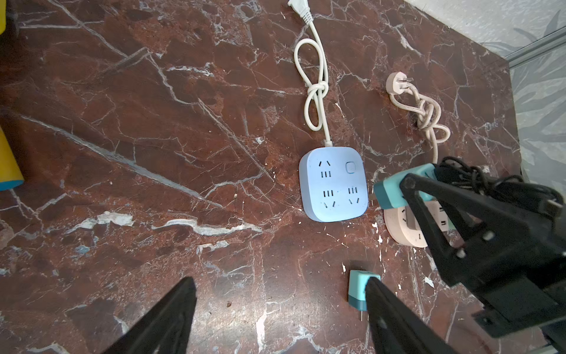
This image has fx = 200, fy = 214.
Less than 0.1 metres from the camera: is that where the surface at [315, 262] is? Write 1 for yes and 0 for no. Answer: 0
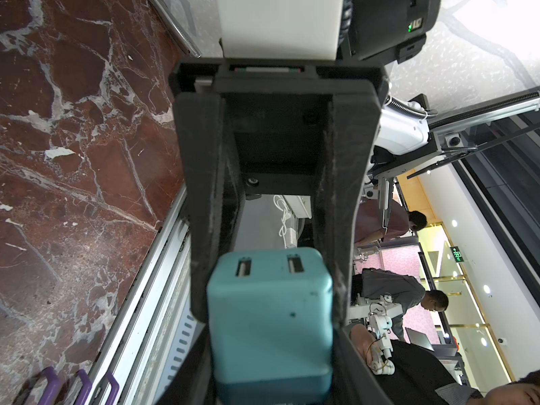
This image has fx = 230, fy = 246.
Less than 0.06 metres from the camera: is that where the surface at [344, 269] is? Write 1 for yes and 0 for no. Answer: 0
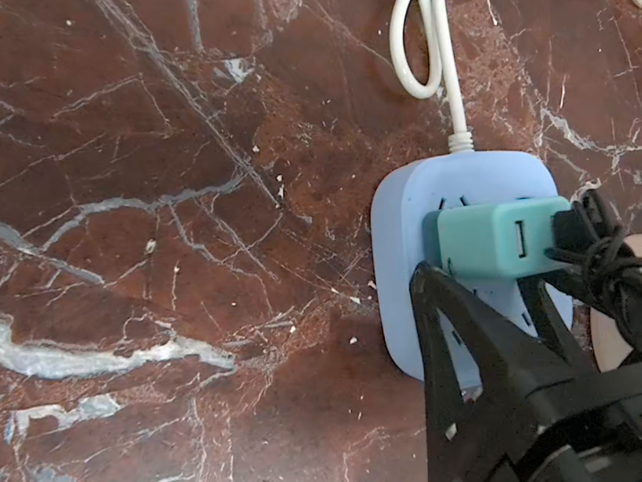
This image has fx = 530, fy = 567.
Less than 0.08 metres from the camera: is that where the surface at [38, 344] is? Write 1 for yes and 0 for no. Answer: 0
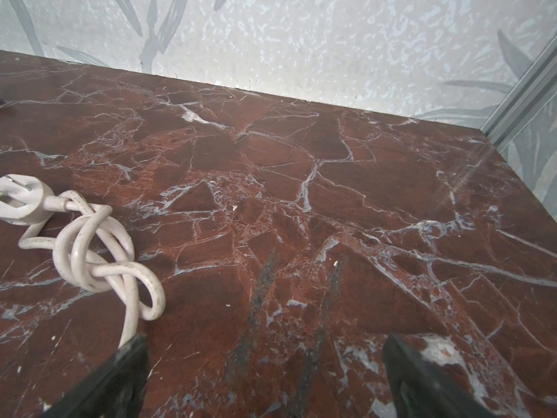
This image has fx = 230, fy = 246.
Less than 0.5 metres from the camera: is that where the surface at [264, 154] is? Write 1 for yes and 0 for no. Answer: 1
